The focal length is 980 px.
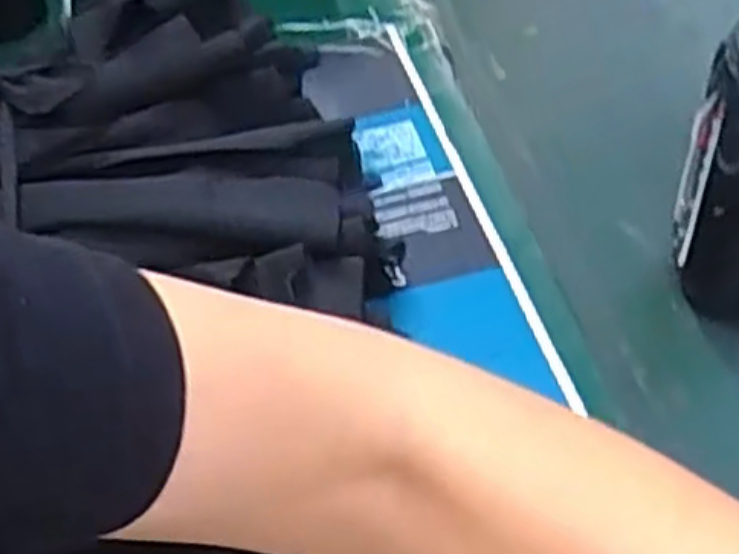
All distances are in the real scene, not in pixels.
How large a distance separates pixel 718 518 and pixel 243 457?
0.425 feet

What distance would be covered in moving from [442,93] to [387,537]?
363mm

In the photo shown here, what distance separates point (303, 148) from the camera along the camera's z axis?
46.7cm

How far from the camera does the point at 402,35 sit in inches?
24.82

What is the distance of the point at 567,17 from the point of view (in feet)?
2.203

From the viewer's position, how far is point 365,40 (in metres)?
0.632

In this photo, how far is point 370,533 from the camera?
28.9 cm

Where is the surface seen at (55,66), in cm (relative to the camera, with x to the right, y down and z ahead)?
(-14.6, -9.6, 45.9)

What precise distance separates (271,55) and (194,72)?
0.046m

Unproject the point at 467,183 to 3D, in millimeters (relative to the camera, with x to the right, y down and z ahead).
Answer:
(54, -50, 558)

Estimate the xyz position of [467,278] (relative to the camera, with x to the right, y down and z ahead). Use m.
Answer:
(0.049, 0.002, 0.505)

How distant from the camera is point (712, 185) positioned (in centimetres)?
45.2

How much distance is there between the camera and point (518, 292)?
1.629ft

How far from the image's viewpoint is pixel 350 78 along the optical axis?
24.36 inches

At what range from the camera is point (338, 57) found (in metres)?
0.623

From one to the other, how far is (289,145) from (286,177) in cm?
1.7

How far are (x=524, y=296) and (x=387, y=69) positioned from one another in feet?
0.660
